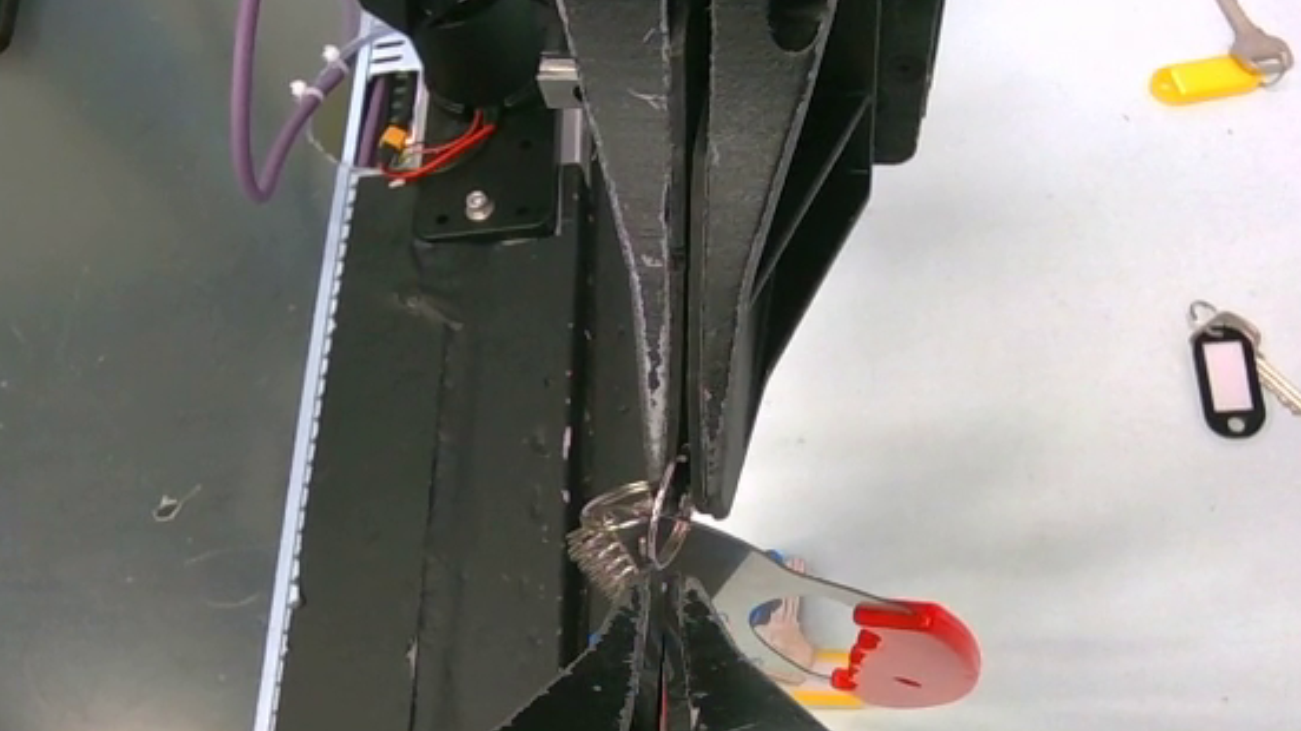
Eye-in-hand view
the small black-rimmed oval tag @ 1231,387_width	2.2 cm
